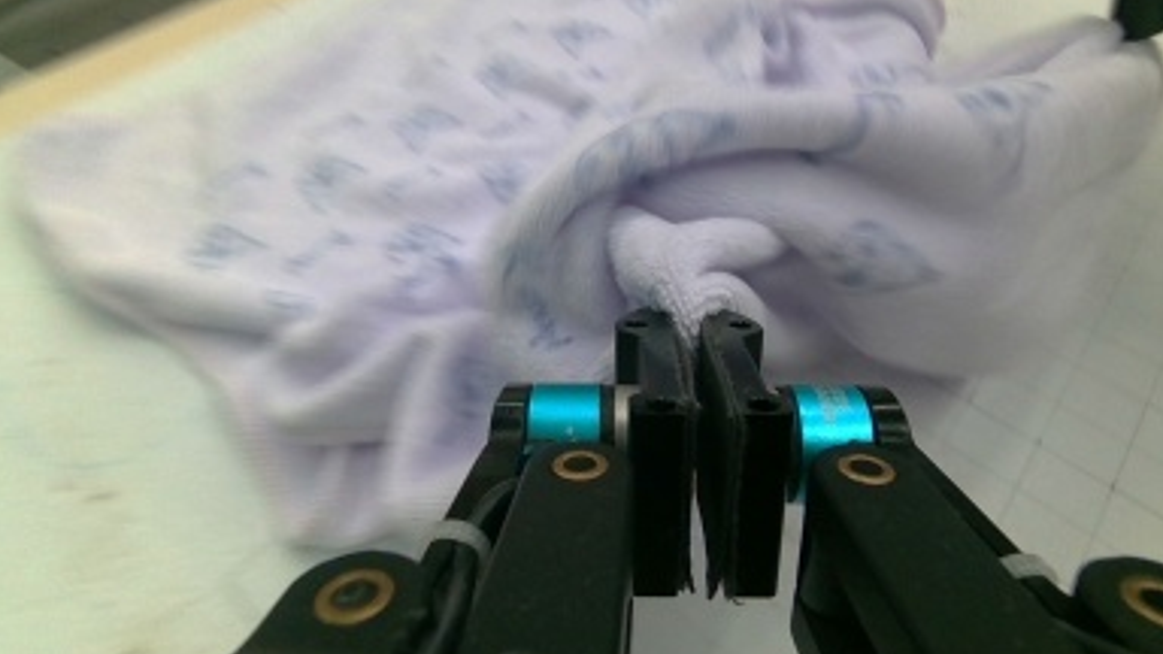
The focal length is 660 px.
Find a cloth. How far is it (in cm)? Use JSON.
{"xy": [289, 195], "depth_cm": 28.1}
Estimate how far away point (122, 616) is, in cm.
18.3
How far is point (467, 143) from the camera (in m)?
0.30
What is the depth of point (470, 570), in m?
0.06
